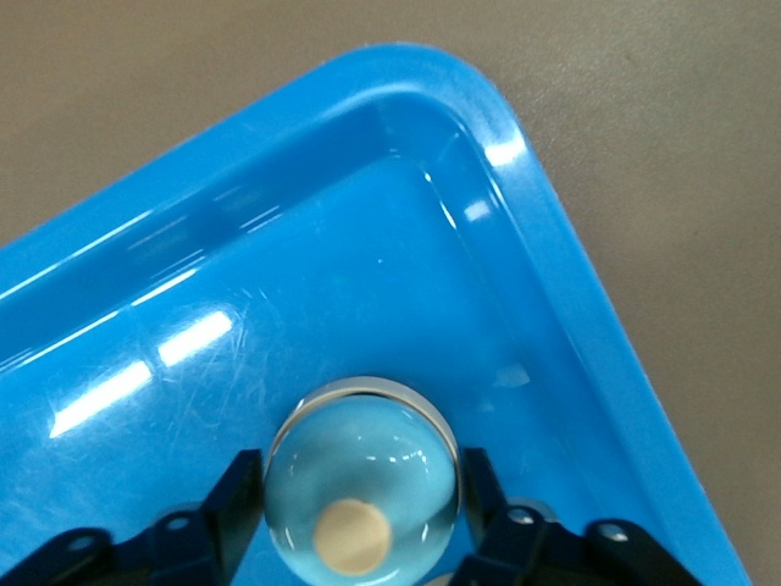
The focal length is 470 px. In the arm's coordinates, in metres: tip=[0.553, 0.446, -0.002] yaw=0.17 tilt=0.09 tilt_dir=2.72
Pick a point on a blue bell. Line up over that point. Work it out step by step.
Blue bell: pixel (363, 487)
Where the gripper would land: (362, 466)
Gap right in the image: about 0.005 m
Gap up in the image: about 0.012 m (as if seen from straight overhead; perspective puts the point's pixel below the landing spot)
Image right, in the arm's axes = (cos(yaw), sin(yaw)) = (cos(0.17), sin(0.17)) = (0.986, 0.169)
Image up, in the arm's axes = (-sin(yaw), cos(yaw)) = (-0.169, 0.986)
Move = gap right * image right + gap up * image up = 0.005 * (0.986, 0.169) + 0.012 * (-0.169, 0.986) = (0.003, 0.013) m
Goal = tip + move = (0.553, 0.446) + (0.003, 0.013) = (0.556, 0.459) m
Distance to move = sqrt(0.003^2 + 0.013^2) = 0.013 m
Lined up to begin with (within 0.02 m)? 0.013 < 0.02, so yes
